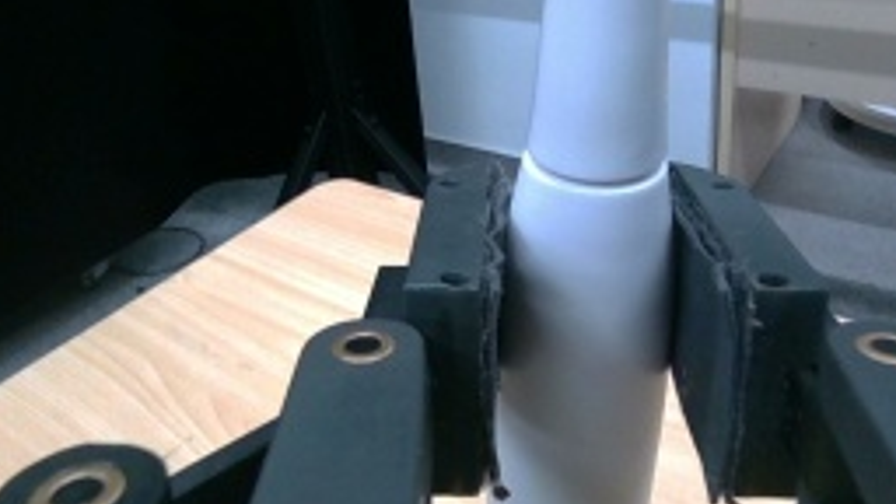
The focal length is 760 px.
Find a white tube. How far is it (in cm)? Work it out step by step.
Pixel: (582, 341)
Edge pixels: (522, 174), (666, 183)
Apparent span = √((666 − 522)² + (183 − 174)²) = 144 px
Actual span ≈ 1.7 cm
Distance = focal length × actual span ÷ apparent span = 760 × 1.7 ÷ 144 = 9.0 cm
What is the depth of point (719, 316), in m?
0.08
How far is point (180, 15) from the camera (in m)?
1.46
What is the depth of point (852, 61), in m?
1.27
